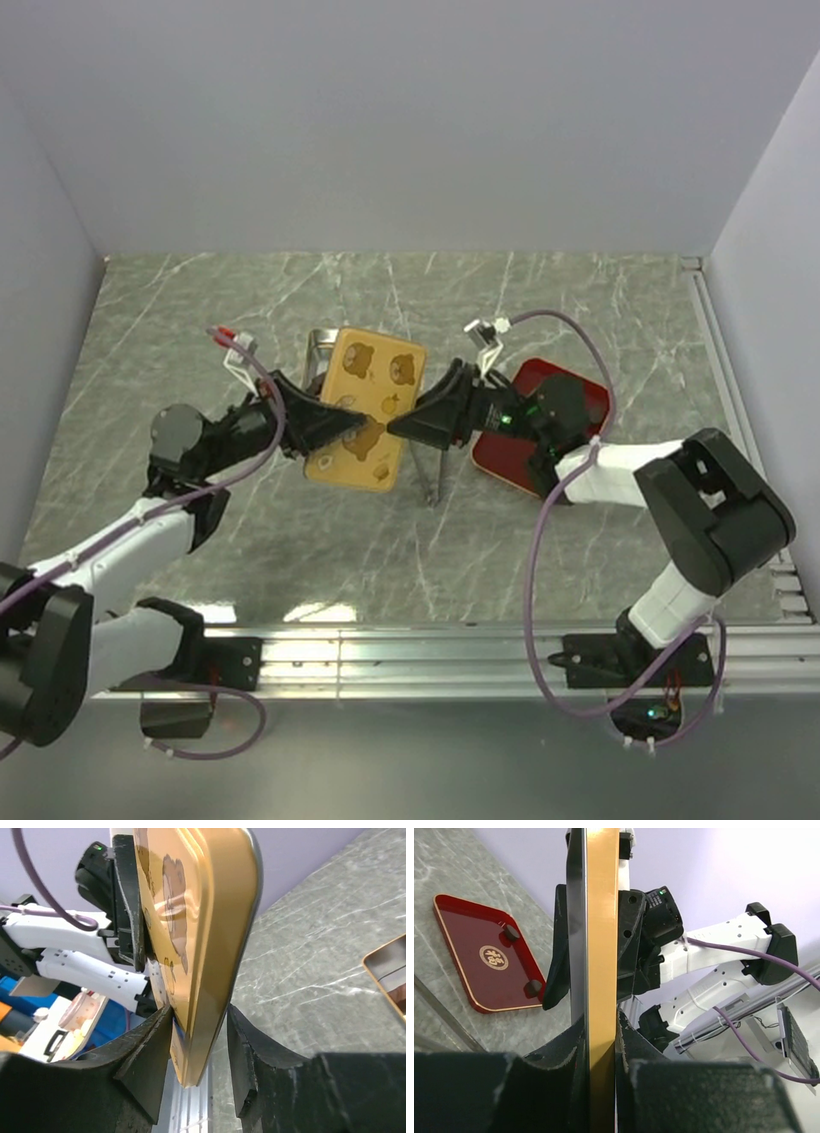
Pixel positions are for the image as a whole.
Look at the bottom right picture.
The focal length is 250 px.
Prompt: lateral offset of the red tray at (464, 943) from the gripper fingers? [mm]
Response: I'd say 260 mm left.

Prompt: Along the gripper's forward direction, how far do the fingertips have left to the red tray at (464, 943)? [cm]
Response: Around 23.8 cm forward.

